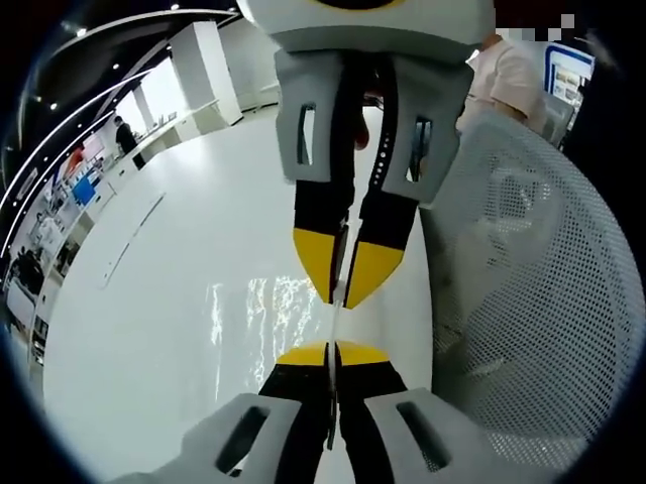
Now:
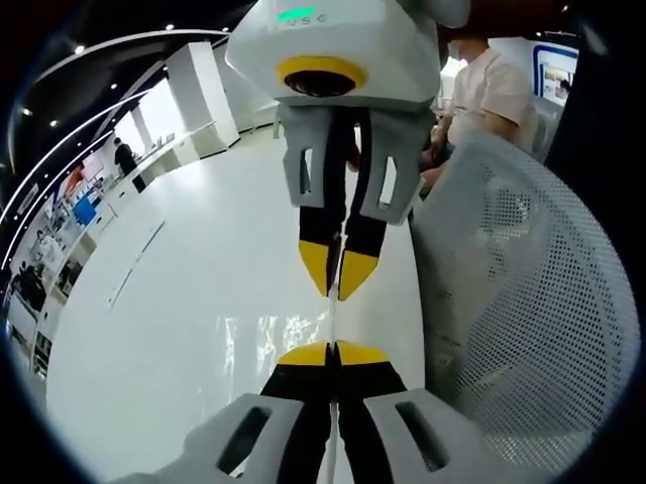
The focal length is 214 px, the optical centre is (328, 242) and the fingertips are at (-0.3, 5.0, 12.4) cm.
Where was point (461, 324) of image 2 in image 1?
[462, 311]
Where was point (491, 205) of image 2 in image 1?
[495, 194]
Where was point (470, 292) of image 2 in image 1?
[474, 280]
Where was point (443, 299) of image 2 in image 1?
[447, 287]
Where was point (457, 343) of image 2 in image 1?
[457, 331]
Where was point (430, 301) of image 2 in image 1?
[437, 291]
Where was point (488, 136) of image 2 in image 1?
[502, 118]
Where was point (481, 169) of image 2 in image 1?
[487, 158]
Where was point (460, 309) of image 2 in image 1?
[462, 296]
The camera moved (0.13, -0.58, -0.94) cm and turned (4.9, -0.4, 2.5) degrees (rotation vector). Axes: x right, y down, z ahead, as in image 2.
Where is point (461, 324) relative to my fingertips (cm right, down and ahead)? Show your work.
Same point in image 1: (462, 311)
Lens distortion: too large to triangulate
Depth ≈ 15.9 cm
Right of the camera ≈ 12.3 cm
Down from the camera ≈ 7.6 cm
Offset = (right, down, depth) - fingertips = (12.3, 7.6, 15.9) - (-0.3, 5.0, 12.4) = (12.6, 2.6, 3.5) cm
Between the fingers? no
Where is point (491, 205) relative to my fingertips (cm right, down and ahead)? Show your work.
Same point in image 1: (495, 194)
Lens distortion: too large to triangulate
Depth ≈ 15.2 cm
Right of the camera ≈ 14.9 cm
Down from the camera ≈ -3.4 cm
Offset = (right, down, depth) - fingertips = (14.9, -3.4, 15.2) - (-0.3, 5.0, 12.4) = (15.2, -8.4, 2.8) cm
Between the fingers? no
